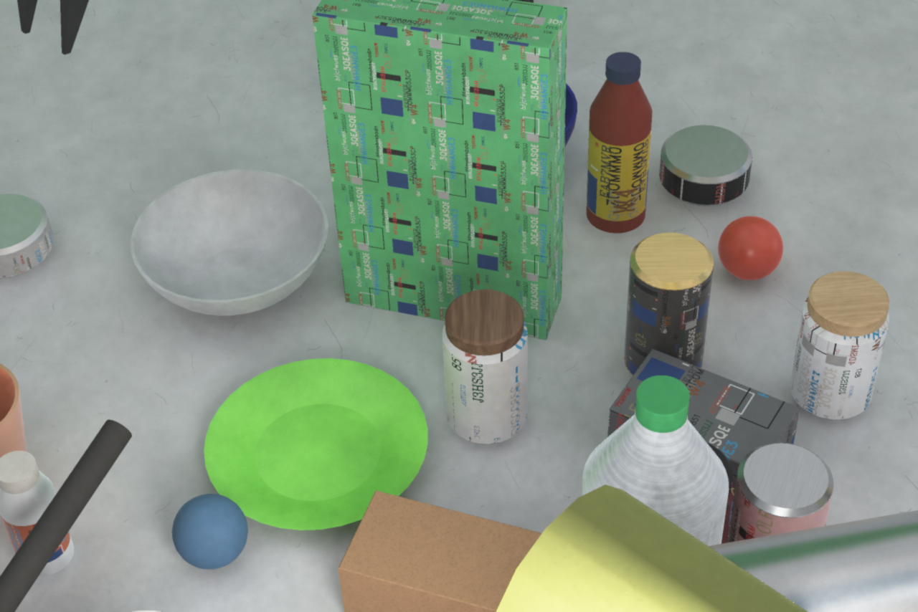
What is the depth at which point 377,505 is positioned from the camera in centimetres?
116.4

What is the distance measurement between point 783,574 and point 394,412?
22.87 inches

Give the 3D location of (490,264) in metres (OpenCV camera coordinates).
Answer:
(0.026, -0.035, 1.320)

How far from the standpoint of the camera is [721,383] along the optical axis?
48.95 inches

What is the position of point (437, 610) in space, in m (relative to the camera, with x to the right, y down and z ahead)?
(-0.015, 0.215, 1.120)

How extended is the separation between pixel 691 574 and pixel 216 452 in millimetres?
629

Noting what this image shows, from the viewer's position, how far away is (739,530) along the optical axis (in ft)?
3.674

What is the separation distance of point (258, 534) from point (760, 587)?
1.929 feet

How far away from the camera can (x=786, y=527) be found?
3.561 ft

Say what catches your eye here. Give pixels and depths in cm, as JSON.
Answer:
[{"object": "bottle", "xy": [619, 148], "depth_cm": 138.8}, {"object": "ball", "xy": [209, 531], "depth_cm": 116.8}]

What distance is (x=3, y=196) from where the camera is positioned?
1.470m

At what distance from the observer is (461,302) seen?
1.231 m

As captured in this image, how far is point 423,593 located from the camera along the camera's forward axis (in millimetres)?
1112

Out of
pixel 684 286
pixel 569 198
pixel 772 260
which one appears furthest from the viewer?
pixel 569 198

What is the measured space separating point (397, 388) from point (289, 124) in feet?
1.295

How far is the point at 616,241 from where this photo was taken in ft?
4.763

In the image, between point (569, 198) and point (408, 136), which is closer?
point (408, 136)
